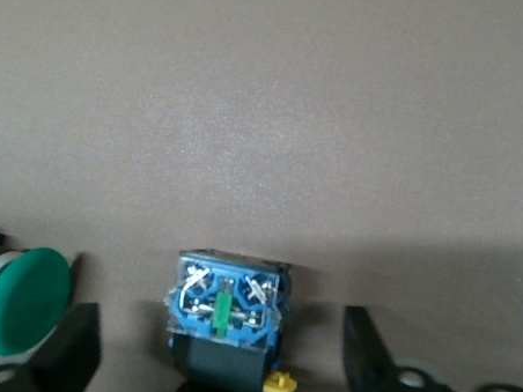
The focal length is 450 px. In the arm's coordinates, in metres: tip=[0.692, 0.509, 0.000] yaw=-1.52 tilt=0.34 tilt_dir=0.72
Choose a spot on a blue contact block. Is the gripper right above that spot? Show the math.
Blue contact block: at (226, 310)
Where the gripper would land: (225, 318)
Error right in the picture ≈ 0.008 m
Error up in the picture ≈ 0.009 m
Picture right, in the arm's axes = (cos(yaw), sin(yaw)) = (cos(-1.52), sin(-1.52)) = (0.051, -0.999)
Picture up, in the arm's axes = (-sin(yaw), cos(yaw)) = (0.999, 0.051)
Move = error right * picture right + error up * picture up = 0.008 * (0.051, -0.999) + 0.009 * (0.999, 0.051) = (0.009, -0.008) m
Target = tip + move = (0.692, 0.509) + (0.009, -0.008) = (0.701, 0.501) m
Distance to move = sqrt(0.009^2 + (-0.008)^2) = 0.012 m
Lined up (within 0.02 m)? 0.012 < 0.02, so yes
